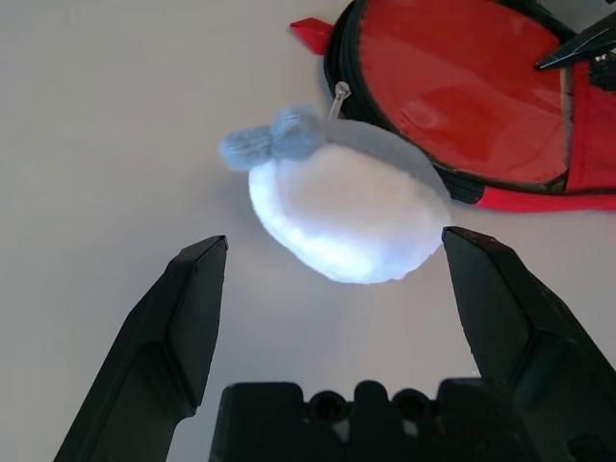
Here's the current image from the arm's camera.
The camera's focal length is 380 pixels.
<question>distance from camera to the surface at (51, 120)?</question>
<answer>I'd estimate 204 mm.</answer>
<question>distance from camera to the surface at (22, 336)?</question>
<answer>I'd estimate 167 mm.</answer>
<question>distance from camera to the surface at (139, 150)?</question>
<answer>I'd estimate 208 mm.</answer>
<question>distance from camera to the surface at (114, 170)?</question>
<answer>I'd estimate 201 mm.</answer>
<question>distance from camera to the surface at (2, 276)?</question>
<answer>I'd estimate 173 mm.</answer>
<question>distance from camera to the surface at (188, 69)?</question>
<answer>I'd estimate 232 mm.</answer>
